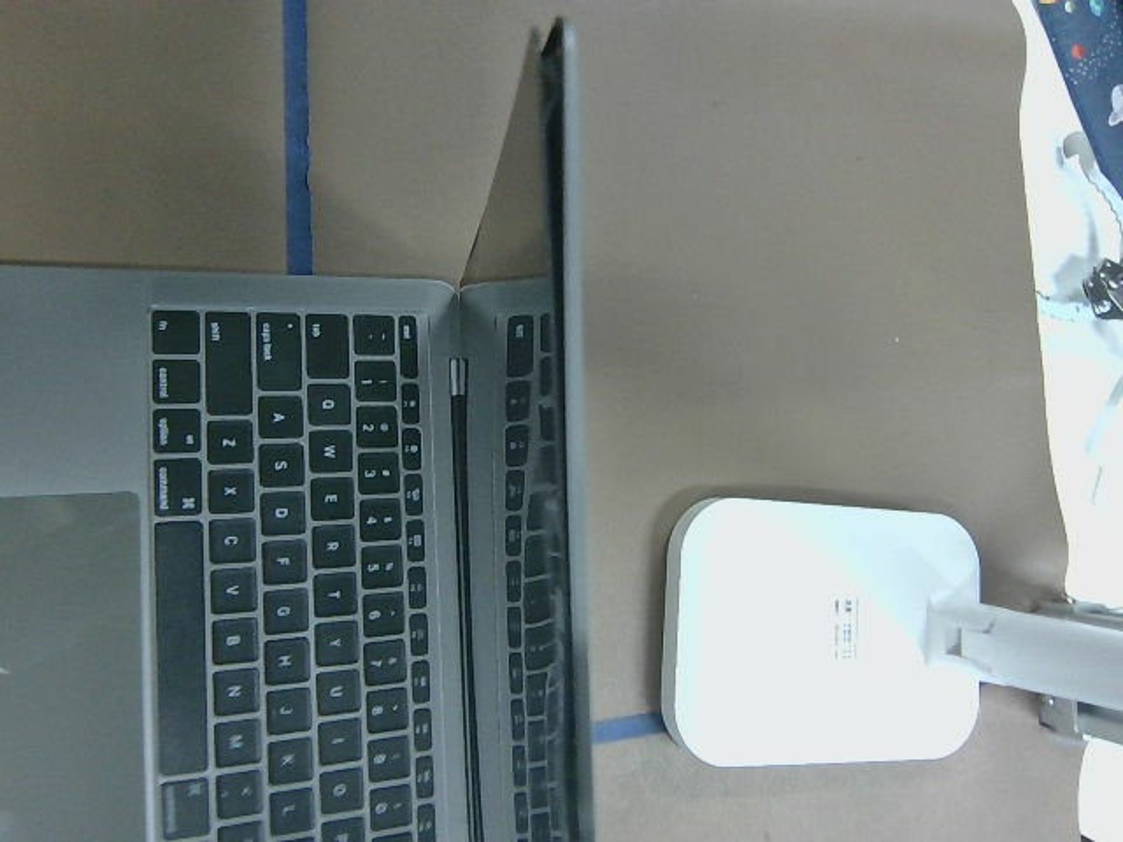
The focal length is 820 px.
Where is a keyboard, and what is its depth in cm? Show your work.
Pixel: (293, 574)
Endpoints: (153, 576), (432, 573)
Span in the image = sqrt((432 - 153)^2 + (576 - 573)^2) = 279 px
Actual span: about 10.5 cm
Depth = focal length * actual span / span in the image = 820 * 10.5 / 279 = 30.9 cm
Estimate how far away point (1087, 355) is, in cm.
47.9
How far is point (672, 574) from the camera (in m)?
0.374
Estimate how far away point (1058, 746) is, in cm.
44.8
